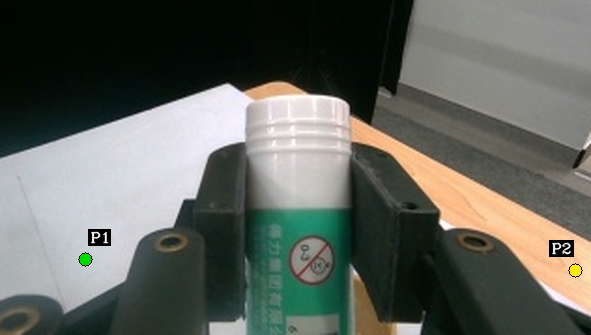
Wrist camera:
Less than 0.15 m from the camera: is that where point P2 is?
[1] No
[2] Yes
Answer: [1] No
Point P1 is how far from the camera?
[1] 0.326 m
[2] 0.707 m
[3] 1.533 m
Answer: [1] 0.326 m
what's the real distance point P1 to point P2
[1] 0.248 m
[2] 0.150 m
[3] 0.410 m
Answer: [3] 0.410 m
